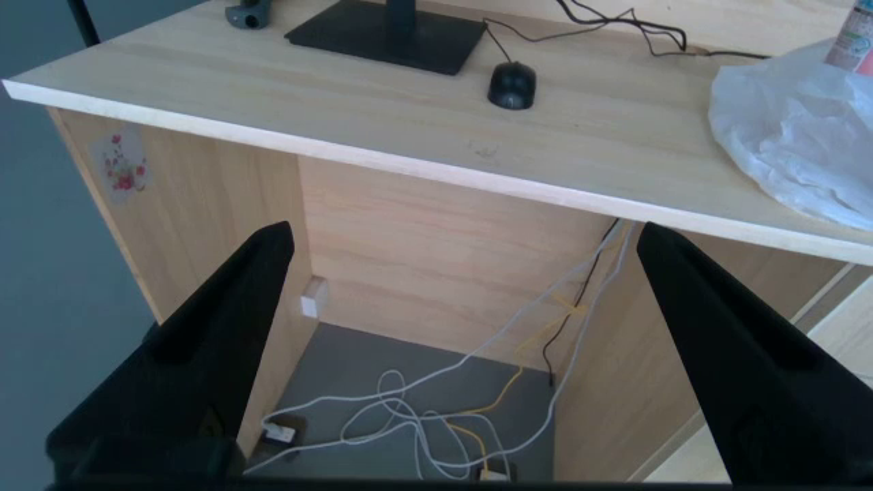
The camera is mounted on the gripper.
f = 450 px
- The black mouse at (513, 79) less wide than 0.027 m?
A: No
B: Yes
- A
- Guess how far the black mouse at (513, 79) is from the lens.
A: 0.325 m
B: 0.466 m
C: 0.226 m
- B
